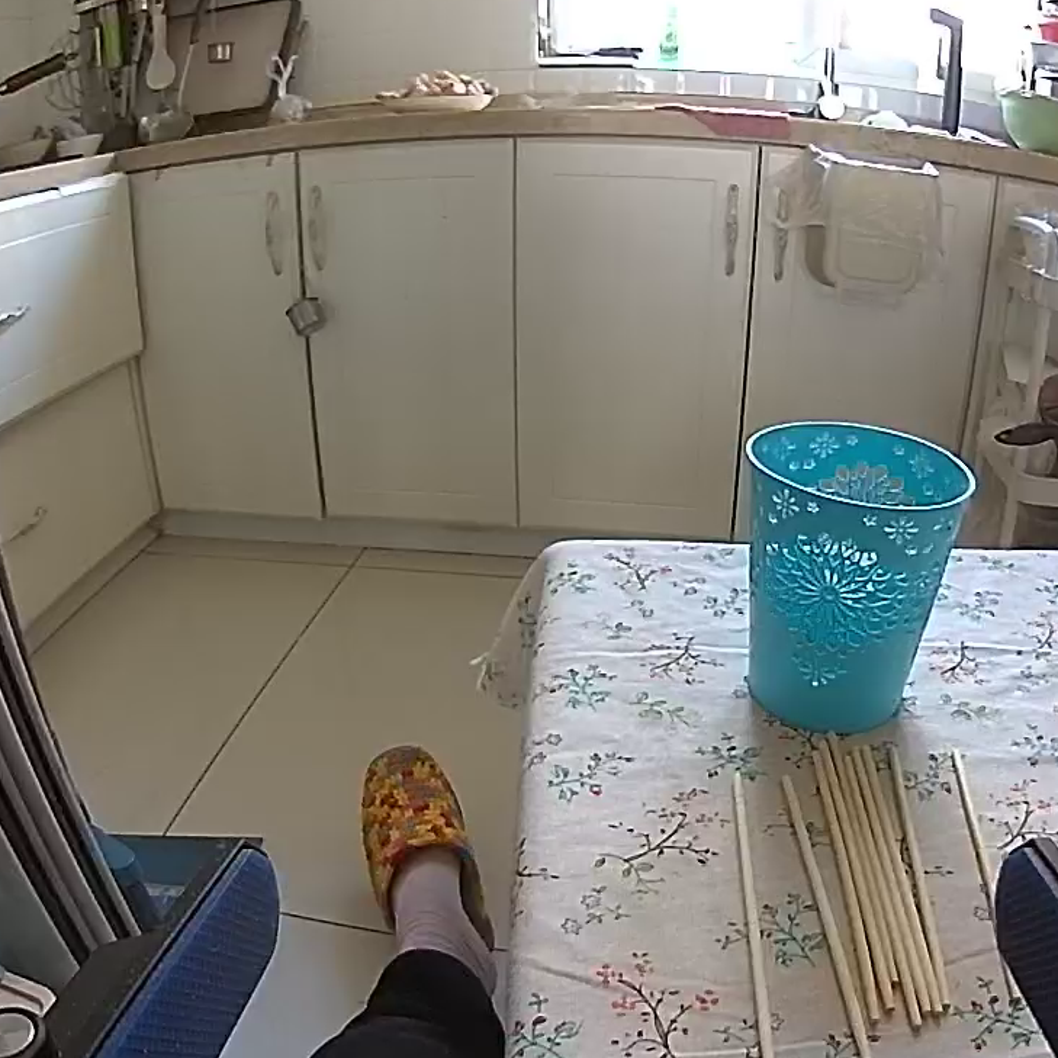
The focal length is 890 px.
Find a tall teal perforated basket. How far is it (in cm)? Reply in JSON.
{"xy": [851, 508], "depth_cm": 44.7}
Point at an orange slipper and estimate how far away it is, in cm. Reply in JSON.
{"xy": [407, 796], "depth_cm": 92.6}
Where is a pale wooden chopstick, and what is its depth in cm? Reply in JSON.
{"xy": [794, 809], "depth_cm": 46.5}
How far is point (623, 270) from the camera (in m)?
1.31
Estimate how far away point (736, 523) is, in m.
1.51
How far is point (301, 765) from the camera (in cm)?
109.9
